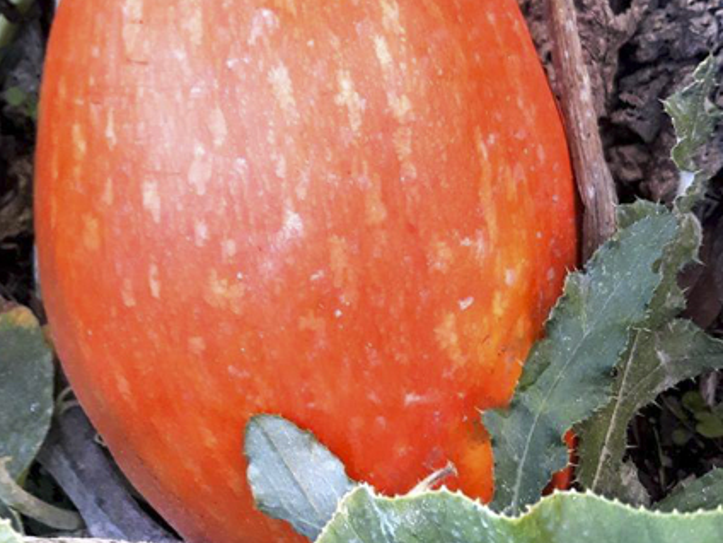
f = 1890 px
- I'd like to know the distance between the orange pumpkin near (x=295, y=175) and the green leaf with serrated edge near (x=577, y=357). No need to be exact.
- 0.11 m.
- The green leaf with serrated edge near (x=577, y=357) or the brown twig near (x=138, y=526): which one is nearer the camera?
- The green leaf with serrated edge.
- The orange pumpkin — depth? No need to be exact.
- 0.63 m.
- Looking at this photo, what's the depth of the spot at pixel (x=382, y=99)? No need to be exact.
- 0.63 m.
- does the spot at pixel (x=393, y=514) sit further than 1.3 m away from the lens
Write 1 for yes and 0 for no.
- 0
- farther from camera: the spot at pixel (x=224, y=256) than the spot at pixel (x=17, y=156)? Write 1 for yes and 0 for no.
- 0
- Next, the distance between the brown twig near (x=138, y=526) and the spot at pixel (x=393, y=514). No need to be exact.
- 0.22 m.
